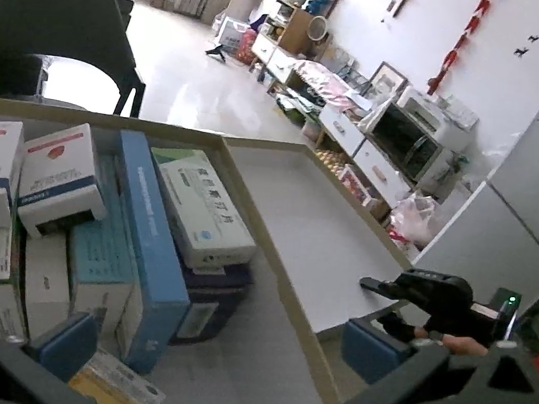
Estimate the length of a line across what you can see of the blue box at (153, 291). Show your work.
Real size ≈ 13.3 cm
Opposite edges: (152, 368), (155, 173)
Size in the image = √((155 - 152)² + (368 - 173)²) = 195 px
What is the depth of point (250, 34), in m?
3.255
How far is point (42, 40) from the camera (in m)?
0.740
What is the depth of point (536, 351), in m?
1.141
